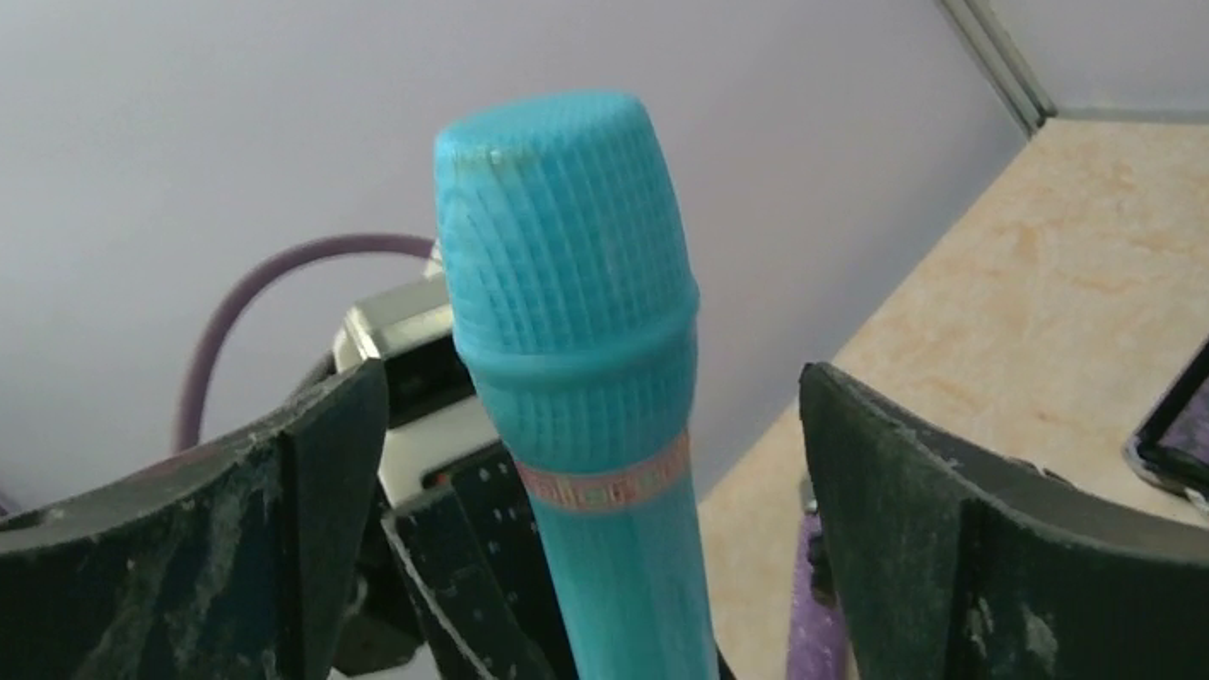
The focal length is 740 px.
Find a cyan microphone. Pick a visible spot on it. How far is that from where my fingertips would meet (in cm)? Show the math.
Where the fingertips would meet: at (593, 377), depth ≈ 14.9 cm
Cyan microphone: at (560, 226), depth ≈ 11.6 cm
Forward = object depth - fingertip depth = 11.6 - 14.9 = -3.3 cm
Right of the fingertips ≈ -0.4 cm
Down from the fingertips ≈ -2.8 cm
Total distance = √(forward² + right² + down²) = √((-3.3)² + (-0.4)² + (-2.8)²) = 4.3 cm
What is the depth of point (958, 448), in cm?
9.9
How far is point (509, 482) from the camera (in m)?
0.228
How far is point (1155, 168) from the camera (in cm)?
65.6
